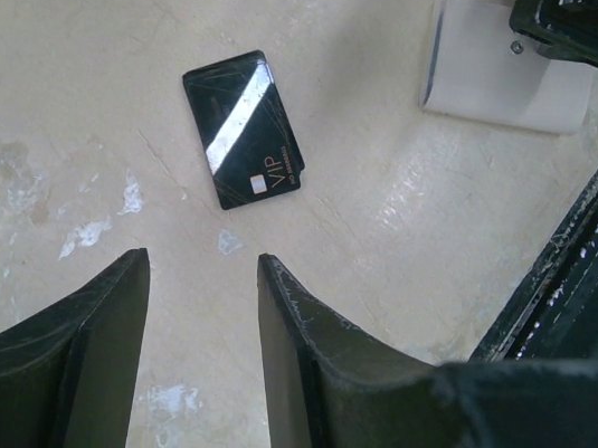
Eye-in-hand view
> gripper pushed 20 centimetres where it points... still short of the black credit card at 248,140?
nope
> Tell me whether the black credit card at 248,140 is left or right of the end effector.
right
